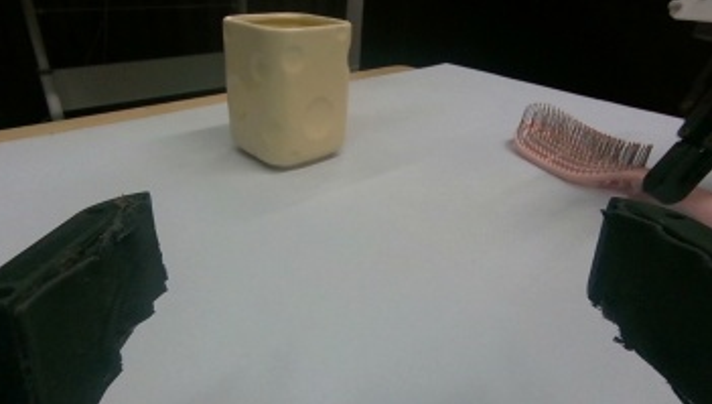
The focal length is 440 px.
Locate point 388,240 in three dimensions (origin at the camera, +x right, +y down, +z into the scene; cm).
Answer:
(2.0, 2.4, 28.1)

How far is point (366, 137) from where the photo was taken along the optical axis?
17.17 inches

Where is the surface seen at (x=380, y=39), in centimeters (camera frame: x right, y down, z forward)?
(9.1, -61.5, 166.3)

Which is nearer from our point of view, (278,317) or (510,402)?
(510,402)

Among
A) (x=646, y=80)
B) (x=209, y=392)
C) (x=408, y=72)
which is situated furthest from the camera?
(x=646, y=80)

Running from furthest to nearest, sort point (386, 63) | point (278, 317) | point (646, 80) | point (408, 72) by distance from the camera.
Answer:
point (386, 63)
point (646, 80)
point (408, 72)
point (278, 317)

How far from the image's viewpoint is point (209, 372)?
18.4 centimetres

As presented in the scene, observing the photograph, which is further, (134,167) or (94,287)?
(134,167)

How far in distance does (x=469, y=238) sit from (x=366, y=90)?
0.345m

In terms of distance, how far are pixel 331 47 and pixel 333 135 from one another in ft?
0.236

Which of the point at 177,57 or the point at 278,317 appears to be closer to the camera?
the point at 278,317

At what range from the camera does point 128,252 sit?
77 mm

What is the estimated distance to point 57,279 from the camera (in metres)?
0.060

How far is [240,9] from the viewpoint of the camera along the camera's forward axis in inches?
65.97

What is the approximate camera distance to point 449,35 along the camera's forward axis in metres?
1.513

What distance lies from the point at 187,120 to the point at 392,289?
0.313 m

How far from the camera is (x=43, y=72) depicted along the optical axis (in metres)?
1.418

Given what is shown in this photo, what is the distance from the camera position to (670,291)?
0.079m

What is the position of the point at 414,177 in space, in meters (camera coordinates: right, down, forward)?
(0.048, -0.020, 0.364)

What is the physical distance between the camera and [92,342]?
0.068 m

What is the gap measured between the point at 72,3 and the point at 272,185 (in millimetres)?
1674

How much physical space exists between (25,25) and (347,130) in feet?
4.937

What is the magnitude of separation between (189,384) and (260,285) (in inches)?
2.62
